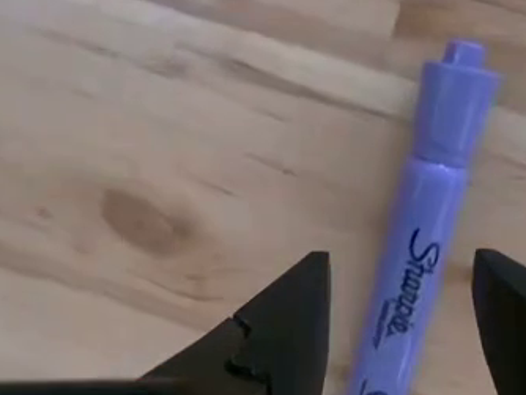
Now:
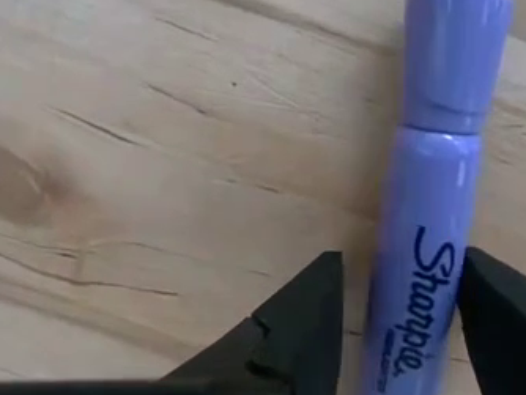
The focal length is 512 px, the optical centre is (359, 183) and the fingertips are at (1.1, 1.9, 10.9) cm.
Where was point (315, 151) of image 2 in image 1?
[363, 196]
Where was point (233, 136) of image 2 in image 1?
[306, 188]
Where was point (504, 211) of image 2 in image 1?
[517, 236]
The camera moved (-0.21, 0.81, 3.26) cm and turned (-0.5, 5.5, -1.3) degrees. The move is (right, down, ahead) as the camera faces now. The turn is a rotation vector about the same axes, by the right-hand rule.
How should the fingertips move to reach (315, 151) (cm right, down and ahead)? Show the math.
Match in image 1: (363, 196)
Lens distortion: small
Without the rotation = (363, 196) rotated by (0.5, -5.5, 1.3) degrees = (313, 191)
Disparity in y = 191 - 151 = 40 px
Pixels from centre = 191 - 183 = 8 px
Depth = (focal length * move down - pixels from centre * move ahead) / disparity = (512 * 0.81 - 8 * 3.26) / 40 = (414.72 - 26.08) / 40 = 388.64 / 40 = 9.7 cm
Right of the camera = (x - centre x) * depth / focal length = (315 - 359) * 9.7 / 512 = -0.8 cm
Down from the camera = (y - centre y) * depth / focal length = (151 - 183) * 9.7 / 512 = -0.6 cm
Offset = (right, down, depth) - fingertips = (-0.8, -0.6, 9.7) - (1.1, 1.9, 10.9) = (-1.9, -2.5, -1.2) cm
Would the fingertips close on that exact spot? no
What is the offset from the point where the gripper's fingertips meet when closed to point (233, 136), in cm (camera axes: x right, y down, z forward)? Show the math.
Match in image 1: (306, 188)
Lens distortion: small
Without the rotation = (306, 188) rotated by (0.5, -5.5, 1.3) degrees = (256, 182)
Disparity in y = 182 - 136 = 46 px
Pixels from centre = 182 - 183 = -1 px
Depth = (focal length * move down - pixels from centre * move ahead) / disparity = (512 * 0.81 - (-1) * 3.26) / 46 = (414.72 - (-3.26)) / 46 = 417.98 / 46 = 9.1 cm
Right of the camera = (x - centre x) * depth / focal length = (233 - 359) * 9.1 / 512 = -2.2 cm
Down from the camera = (y - centre y) * depth / focal length = (136 - 183) * 9.1 / 512 = -0.8 cm
Offset = (right, down, depth) - fingertips = (-2.2, -0.8, 9.1) - (1.1, 1.9, 10.9) = (-3.3, -2.7, -1.8) cm
Would the fingertips close on that exact spot? no
